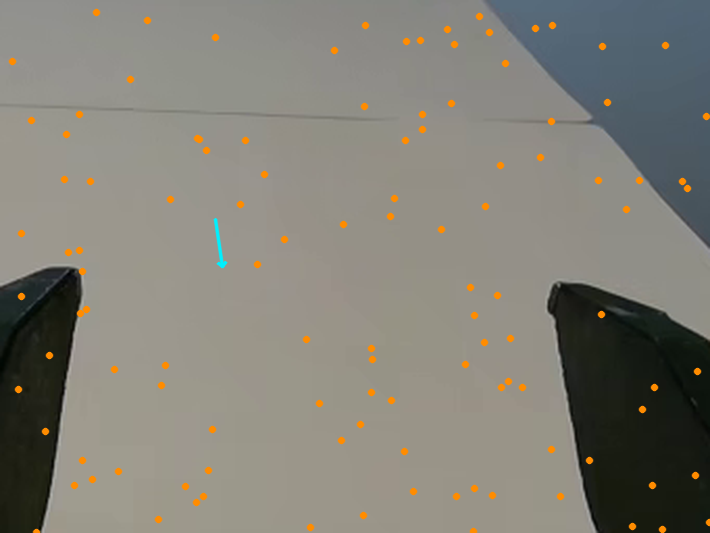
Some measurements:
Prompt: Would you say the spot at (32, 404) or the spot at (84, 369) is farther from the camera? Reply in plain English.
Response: In terms of distance to the camera, between the spot at (32, 404) and the spot at (84, 369) the larger belongs to the spot at (84, 369).

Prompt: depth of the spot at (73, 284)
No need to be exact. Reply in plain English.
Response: The distance from the camera to the spot at (73, 284) is 115 mm.

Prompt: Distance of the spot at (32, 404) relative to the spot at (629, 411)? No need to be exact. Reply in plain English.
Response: From the spot at (629, 411) to the spot at (32, 404) it is 73 mm.

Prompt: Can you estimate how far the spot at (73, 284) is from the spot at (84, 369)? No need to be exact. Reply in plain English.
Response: The spot at (84, 369) and the spot at (73, 284) are 174 mm apart.

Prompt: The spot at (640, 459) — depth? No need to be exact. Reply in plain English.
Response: The spot at (640, 459) sits 102 mm from the camera.

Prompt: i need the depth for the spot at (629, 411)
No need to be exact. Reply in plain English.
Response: The distance between the lens and the spot at (629, 411) is 105 mm.

